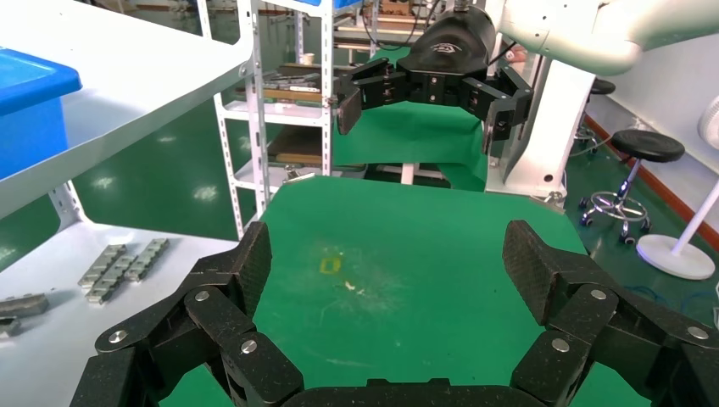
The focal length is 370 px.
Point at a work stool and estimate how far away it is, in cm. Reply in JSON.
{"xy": [648, 146], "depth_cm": 215.7}
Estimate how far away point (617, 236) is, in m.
2.284
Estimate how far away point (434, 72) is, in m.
0.311
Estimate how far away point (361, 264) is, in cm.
60.7
